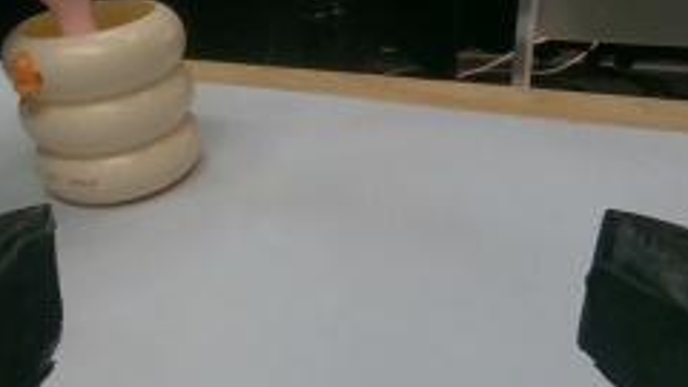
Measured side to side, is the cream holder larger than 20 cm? no
